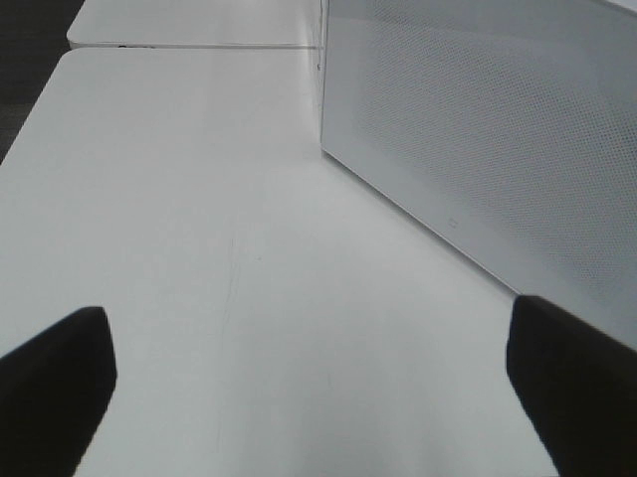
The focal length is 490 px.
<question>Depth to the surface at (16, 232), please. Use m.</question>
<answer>Approx. 0.443 m.</answer>
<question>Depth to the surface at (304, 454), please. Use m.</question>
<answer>Approx. 0.319 m.</answer>
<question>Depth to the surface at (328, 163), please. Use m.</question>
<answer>Approx. 0.510 m.</answer>
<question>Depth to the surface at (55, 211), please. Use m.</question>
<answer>Approx. 0.461 m.</answer>
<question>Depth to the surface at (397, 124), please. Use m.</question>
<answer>Approx. 0.413 m.</answer>
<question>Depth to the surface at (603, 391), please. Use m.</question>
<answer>Approx. 0.087 m.</answer>
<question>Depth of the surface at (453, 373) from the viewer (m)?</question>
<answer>Approx. 0.358 m.</answer>
